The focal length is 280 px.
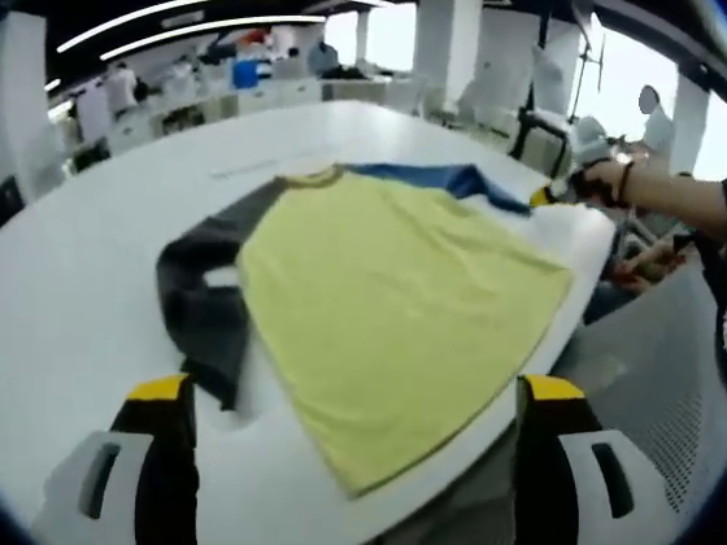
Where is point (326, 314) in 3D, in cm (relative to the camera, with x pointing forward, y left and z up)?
(24.5, 3.3, -3.8)

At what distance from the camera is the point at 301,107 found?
97.0 centimetres

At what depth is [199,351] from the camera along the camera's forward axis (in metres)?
0.19

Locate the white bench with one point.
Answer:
[57, 283]

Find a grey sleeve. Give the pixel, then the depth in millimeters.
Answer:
[207,302], 216 millimeters

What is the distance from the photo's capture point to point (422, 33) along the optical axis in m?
3.19

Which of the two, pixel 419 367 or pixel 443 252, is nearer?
pixel 419 367

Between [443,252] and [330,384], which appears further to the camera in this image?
[443,252]

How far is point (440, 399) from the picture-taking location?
7.55 inches

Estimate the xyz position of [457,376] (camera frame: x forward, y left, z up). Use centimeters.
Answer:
(20.6, -7.8, -8.6)

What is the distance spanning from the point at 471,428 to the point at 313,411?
0.12 meters

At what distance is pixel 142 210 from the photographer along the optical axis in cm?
36.6

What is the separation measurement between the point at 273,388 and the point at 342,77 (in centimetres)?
295.6

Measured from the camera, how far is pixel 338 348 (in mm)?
221

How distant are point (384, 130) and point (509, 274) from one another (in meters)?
0.61

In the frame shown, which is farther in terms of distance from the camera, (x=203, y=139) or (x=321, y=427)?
(x=203, y=139)

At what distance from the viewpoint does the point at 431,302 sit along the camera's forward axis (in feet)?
0.86

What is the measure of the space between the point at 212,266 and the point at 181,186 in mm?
288

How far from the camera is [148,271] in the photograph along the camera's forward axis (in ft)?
0.87
